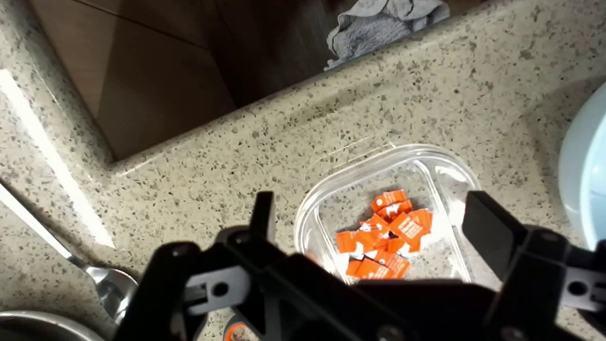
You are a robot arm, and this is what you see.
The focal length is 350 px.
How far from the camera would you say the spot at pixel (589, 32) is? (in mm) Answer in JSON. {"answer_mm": 265}
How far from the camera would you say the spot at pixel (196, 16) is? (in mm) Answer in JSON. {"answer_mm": 1013}
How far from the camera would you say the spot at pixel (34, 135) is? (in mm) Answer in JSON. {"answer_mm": 282}
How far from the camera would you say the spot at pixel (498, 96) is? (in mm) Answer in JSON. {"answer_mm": 275}
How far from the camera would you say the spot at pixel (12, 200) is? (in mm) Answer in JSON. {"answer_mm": 289}
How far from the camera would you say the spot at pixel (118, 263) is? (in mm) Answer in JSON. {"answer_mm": 300}
